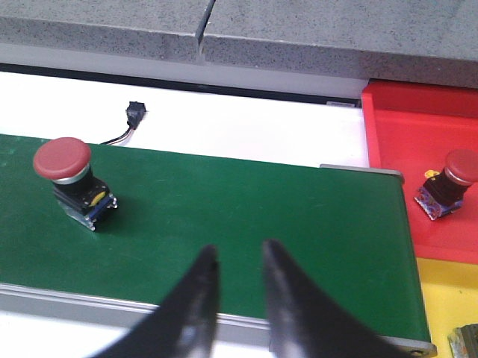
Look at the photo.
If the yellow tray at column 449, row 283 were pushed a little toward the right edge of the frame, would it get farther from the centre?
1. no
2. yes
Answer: 2.
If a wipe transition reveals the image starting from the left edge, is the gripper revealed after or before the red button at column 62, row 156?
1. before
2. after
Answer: 2.
